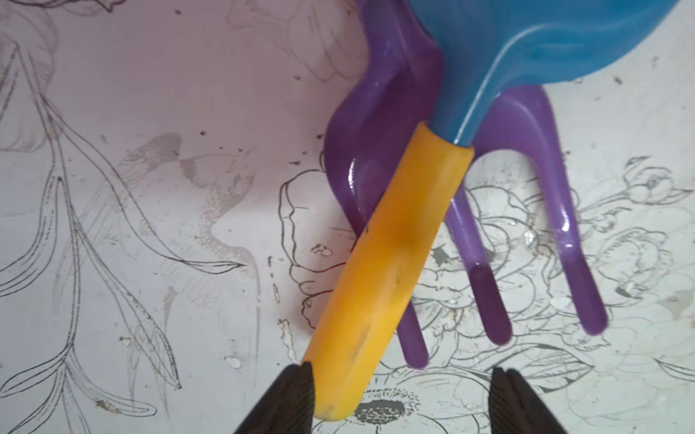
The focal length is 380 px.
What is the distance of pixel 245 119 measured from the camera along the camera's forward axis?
0.407 feet

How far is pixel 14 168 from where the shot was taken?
0.479 feet

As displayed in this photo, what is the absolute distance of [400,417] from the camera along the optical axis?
0.581 ft

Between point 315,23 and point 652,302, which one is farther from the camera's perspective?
point 652,302

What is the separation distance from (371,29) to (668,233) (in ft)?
0.394

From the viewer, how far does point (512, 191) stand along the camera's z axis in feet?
0.395

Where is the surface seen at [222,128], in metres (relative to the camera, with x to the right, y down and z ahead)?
(-0.039, -0.027, 0.127)

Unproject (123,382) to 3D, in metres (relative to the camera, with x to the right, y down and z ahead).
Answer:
(-0.095, 0.066, 0.189)

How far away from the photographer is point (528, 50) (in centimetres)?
8.1

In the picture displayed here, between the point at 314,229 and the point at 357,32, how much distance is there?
0.213 feet

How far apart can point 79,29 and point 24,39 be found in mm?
18

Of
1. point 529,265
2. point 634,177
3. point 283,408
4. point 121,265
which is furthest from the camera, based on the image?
point 121,265

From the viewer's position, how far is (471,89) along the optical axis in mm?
88

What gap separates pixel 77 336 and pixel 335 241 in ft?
0.389

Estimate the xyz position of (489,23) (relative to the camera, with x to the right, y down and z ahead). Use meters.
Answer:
(0.033, -0.042, 0.080)

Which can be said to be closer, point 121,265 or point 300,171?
point 300,171

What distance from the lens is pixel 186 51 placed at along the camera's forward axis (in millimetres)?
117

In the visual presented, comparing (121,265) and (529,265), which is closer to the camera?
(529,265)

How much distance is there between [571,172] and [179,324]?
159 millimetres

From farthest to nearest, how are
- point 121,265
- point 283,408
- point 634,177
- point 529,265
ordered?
1. point 121,265
2. point 529,265
3. point 634,177
4. point 283,408

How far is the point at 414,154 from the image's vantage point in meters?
0.098

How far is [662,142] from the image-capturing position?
105 millimetres

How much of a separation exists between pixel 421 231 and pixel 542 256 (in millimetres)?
57
